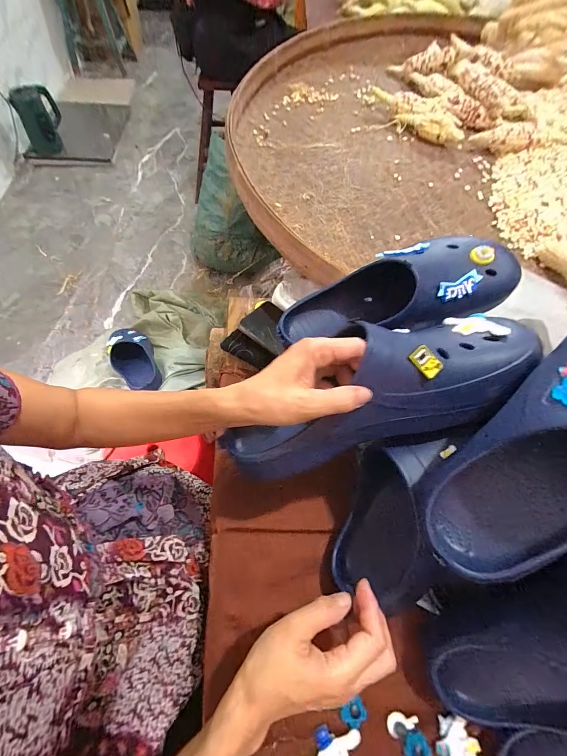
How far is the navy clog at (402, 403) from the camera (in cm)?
30.9
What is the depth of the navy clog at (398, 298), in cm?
38.5
